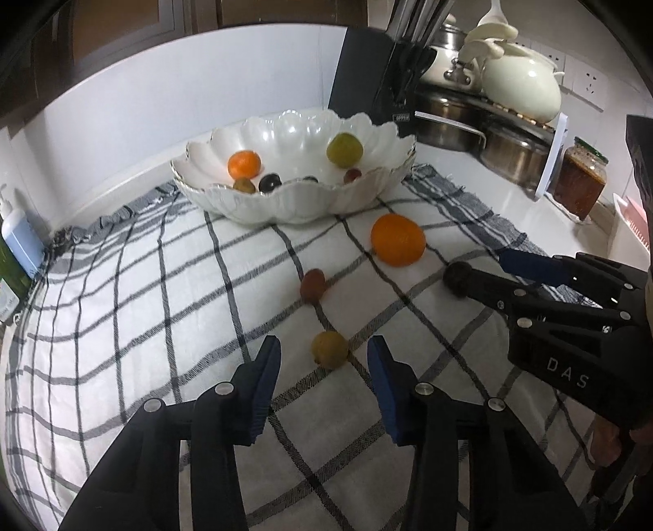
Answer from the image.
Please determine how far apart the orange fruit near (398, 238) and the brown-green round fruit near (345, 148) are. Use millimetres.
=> 173
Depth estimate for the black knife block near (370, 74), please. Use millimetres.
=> 271
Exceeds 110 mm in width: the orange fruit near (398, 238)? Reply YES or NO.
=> NO
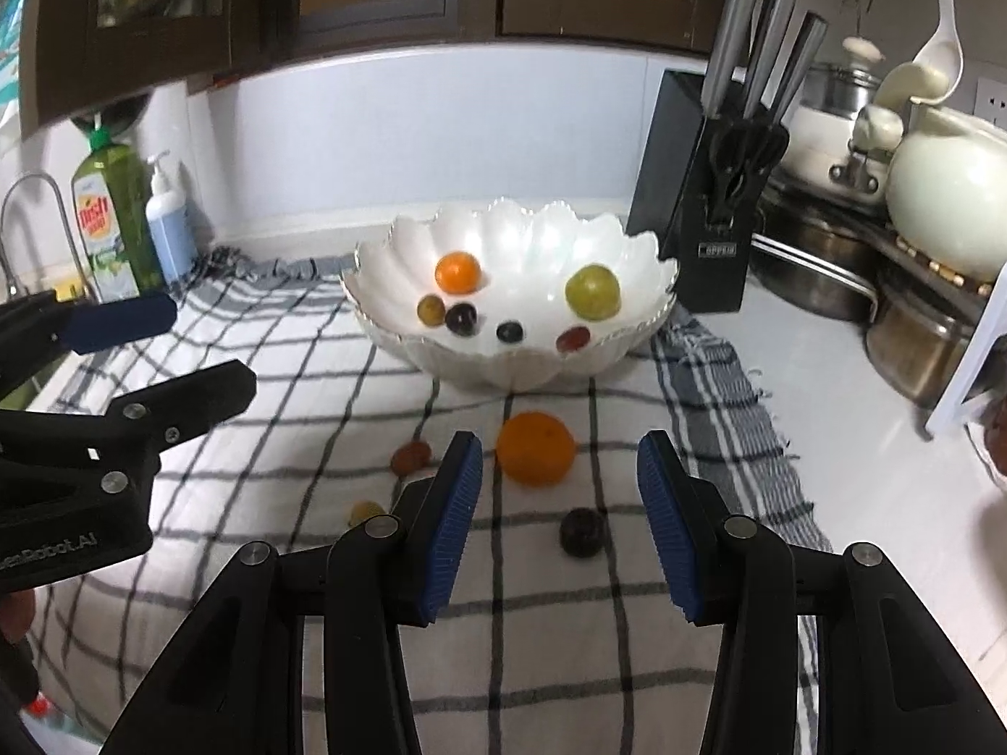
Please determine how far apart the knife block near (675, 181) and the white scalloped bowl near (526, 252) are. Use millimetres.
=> 178
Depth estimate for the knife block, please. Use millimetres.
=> 382
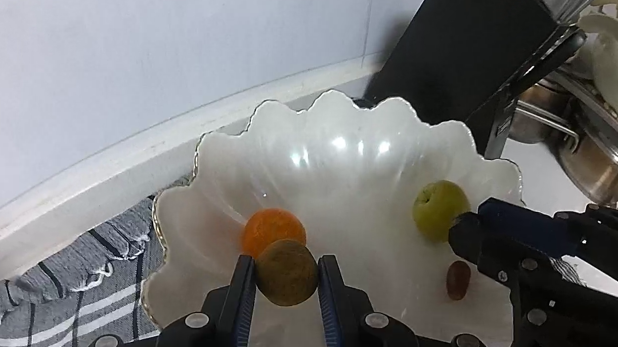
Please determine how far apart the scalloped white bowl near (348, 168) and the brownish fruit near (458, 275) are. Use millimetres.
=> 133
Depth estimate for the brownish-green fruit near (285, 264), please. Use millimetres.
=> 109
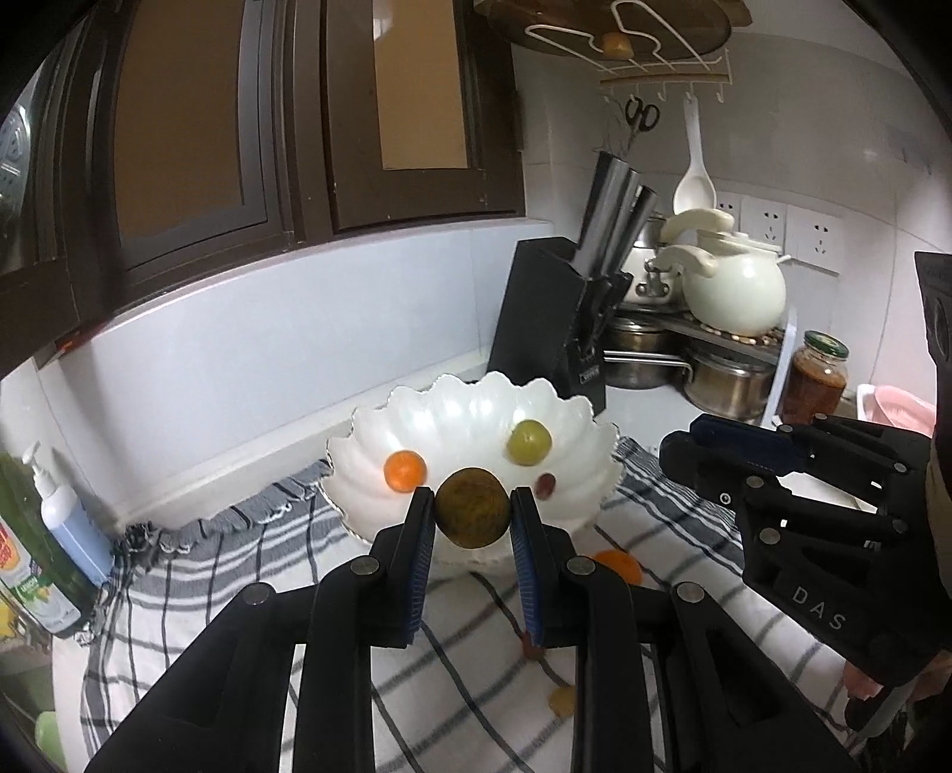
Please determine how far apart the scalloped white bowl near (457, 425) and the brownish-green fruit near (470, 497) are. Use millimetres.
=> 337
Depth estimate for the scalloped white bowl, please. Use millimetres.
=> 446
